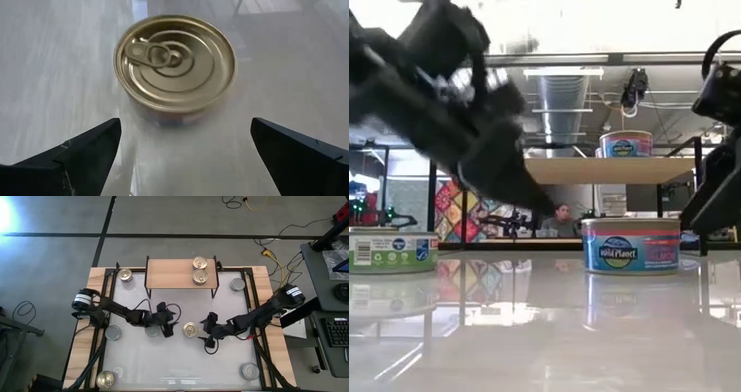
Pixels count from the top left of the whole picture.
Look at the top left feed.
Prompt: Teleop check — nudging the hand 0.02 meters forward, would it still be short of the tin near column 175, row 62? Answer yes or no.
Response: yes

